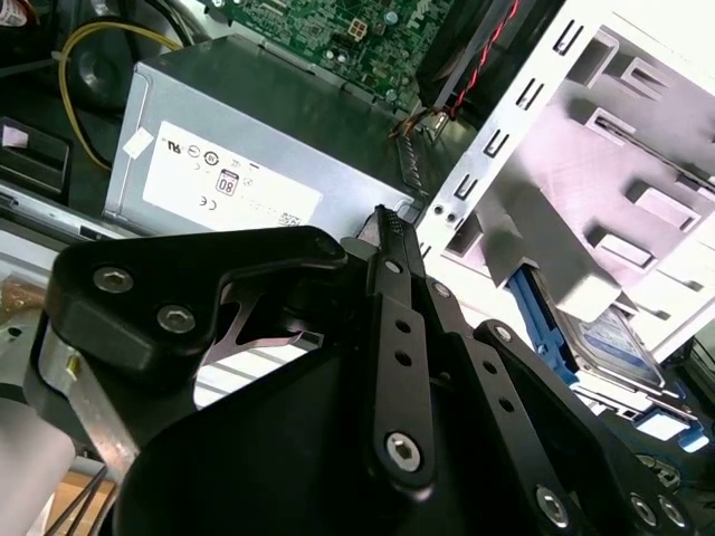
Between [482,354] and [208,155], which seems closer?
[482,354]

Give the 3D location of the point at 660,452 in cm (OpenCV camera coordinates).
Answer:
(123.9, 76.3, 177.7)

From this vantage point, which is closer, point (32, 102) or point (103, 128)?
point (32, 102)

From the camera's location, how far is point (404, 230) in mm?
151

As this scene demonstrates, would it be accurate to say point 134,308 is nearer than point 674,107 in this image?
Yes

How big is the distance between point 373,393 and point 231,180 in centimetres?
16.2

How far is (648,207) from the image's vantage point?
35.7 cm

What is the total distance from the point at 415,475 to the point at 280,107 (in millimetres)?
200

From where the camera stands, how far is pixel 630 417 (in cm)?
28.9

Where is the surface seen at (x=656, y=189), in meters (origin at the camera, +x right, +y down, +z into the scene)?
(0.240, -0.061, 0.349)

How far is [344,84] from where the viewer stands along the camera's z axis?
0.33 metres

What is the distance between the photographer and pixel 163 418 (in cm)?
6.9

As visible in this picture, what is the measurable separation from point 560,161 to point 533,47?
0.21 metres

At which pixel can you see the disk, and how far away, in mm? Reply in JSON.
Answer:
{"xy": [611, 334], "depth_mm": 326}

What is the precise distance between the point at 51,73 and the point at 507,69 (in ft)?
1.03

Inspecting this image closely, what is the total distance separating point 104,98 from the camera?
0.33m

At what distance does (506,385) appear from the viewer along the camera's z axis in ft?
0.29

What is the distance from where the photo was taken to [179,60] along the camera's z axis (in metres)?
0.21
